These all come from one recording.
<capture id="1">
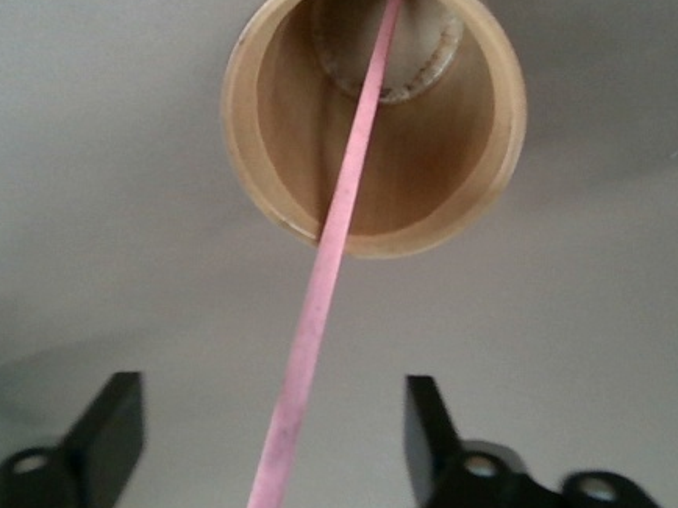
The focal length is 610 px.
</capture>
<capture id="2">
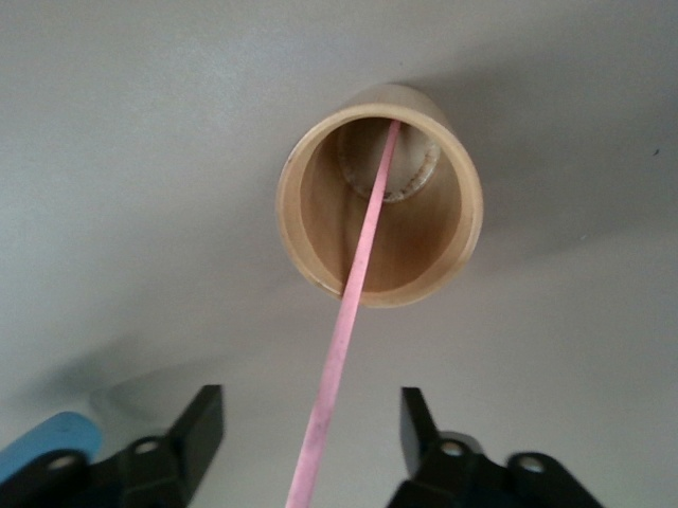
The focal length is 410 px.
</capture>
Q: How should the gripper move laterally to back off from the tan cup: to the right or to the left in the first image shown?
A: left
